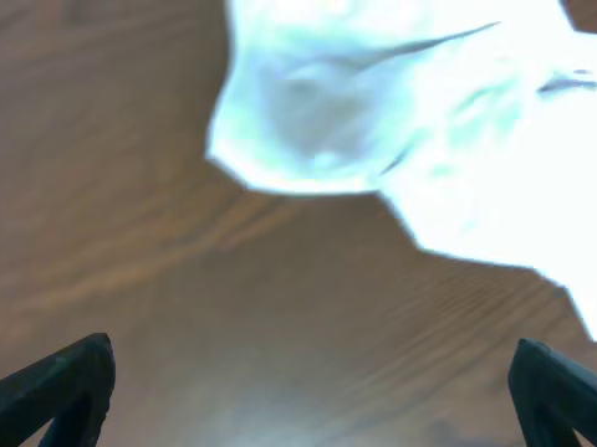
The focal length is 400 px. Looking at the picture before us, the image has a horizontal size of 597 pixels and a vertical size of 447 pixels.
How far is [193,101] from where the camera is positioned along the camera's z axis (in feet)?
1.14

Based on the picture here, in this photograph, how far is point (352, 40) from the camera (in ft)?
1.04

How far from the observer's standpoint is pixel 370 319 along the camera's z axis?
0.997 feet

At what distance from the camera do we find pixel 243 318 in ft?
1.02

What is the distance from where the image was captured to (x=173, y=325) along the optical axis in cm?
31.5

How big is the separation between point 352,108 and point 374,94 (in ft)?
0.06

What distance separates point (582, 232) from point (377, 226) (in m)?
0.16

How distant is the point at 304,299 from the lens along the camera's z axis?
1.018 ft

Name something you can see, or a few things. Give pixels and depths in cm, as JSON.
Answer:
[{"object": "shirt", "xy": [463, 137], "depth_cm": 29.3}]

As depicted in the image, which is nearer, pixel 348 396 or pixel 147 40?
pixel 348 396

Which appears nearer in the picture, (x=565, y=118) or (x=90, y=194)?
(x=565, y=118)

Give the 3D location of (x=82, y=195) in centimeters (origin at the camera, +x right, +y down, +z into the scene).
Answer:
(-18.0, -2.3, 34.1)

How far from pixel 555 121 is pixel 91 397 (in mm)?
344

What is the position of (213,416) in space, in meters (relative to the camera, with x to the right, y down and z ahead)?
(-0.063, 0.143, 0.300)

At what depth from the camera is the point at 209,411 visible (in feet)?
0.99

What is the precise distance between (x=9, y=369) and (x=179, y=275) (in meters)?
0.15

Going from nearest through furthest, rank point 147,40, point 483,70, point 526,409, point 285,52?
point 526,409 < point 483,70 < point 285,52 < point 147,40

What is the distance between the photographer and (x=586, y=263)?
0.978 ft
